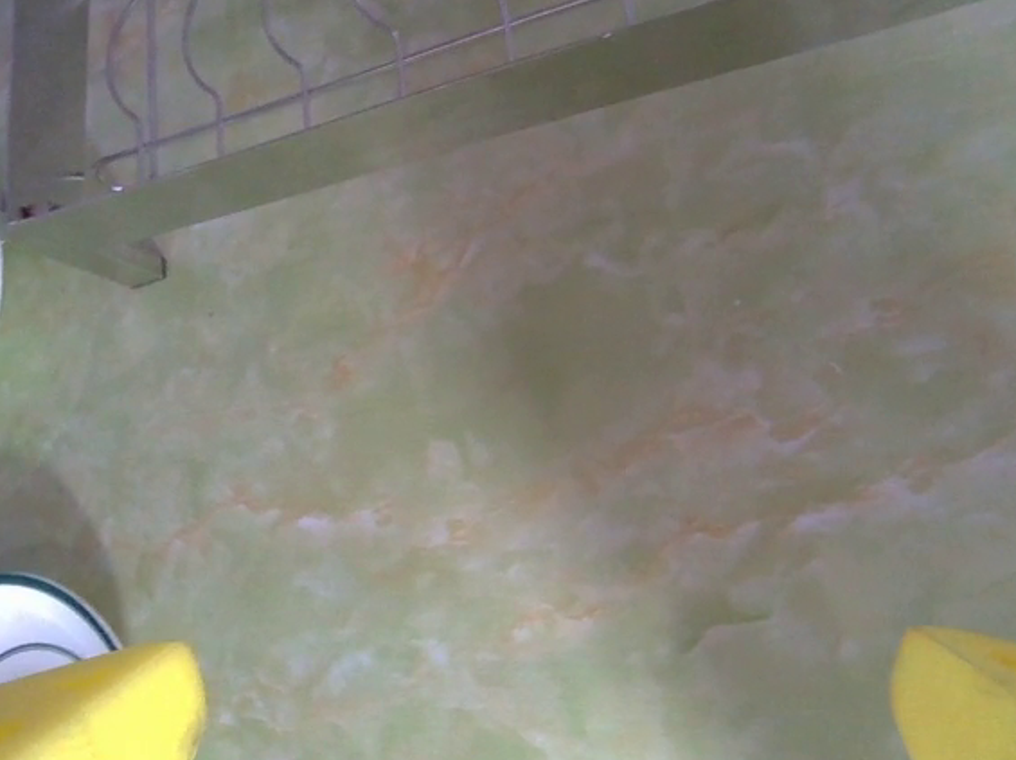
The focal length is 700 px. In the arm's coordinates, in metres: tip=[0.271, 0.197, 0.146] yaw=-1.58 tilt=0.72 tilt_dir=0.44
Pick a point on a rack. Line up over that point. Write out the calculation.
Rack: at (80, 234)
Where the gripper would land: (700, 591)
Offset right in the picture ≈ -0.204 m
Offset up in the picture ≈ 0.129 m
Picture right, in the arm's axes = (cos(yaw), sin(yaw)) = (cos(-1.58), sin(-1.58)) = (-0.009, -1.000)
Picture up, in the arm's axes = (-sin(yaw), cos(yaw)) = (1.000, -0.009)
Move = offset right × picture right + offset up × picture up = -0.204 × (-0.009, -1.000) + 0.129 × (1.000, -0.009) = (0.131, 0.203) m
Target = tip + move = (0.271, 0.197) + (0.131, 0.203) = (0.402, 0.400) m
Length of the move = √(0.131² + 0.203²) = 0.242 m
Lined up to begin with (within 0.02 m)? 0.242 ≥ 0.02, so no
